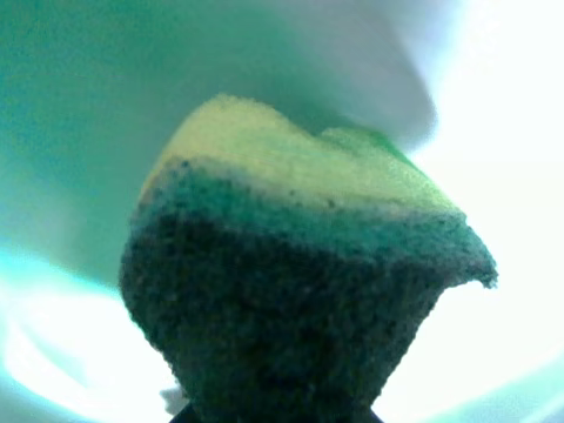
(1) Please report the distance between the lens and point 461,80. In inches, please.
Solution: 3.2 inches
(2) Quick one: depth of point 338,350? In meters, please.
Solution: 0.063 meters
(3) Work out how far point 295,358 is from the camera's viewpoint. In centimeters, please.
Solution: 6.2 centimeters
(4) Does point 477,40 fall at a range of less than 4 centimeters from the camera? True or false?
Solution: false
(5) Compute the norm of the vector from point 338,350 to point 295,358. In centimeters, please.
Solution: 0.7 centimeters
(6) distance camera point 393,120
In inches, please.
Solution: 3.4 inches
